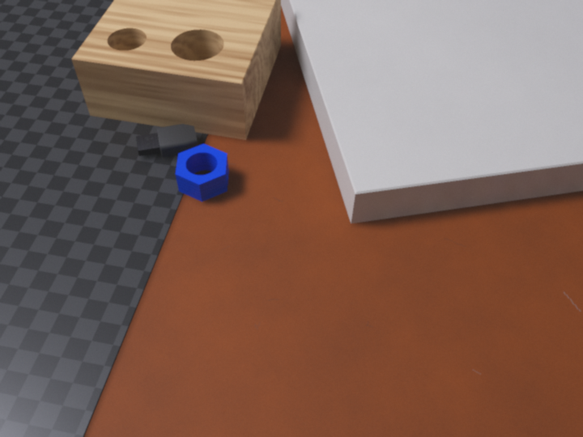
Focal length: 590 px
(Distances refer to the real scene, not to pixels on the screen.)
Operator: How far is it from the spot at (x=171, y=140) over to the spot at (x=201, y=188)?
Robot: 41 mm.
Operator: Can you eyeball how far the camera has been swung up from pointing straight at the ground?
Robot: 39°.
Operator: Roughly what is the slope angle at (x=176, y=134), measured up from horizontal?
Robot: 0°.
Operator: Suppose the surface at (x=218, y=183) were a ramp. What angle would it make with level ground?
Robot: 90°.
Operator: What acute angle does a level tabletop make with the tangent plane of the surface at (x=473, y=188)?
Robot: 90°.
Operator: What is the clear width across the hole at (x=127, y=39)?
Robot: 22 mm.
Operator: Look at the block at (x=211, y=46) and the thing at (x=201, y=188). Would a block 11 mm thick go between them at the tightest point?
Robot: Yep.
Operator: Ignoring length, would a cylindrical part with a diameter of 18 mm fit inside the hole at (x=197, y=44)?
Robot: Yep.
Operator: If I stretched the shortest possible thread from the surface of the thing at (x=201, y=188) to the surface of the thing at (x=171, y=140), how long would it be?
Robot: 9 mm.
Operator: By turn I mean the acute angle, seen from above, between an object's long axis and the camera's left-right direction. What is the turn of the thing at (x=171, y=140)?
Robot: 14°.
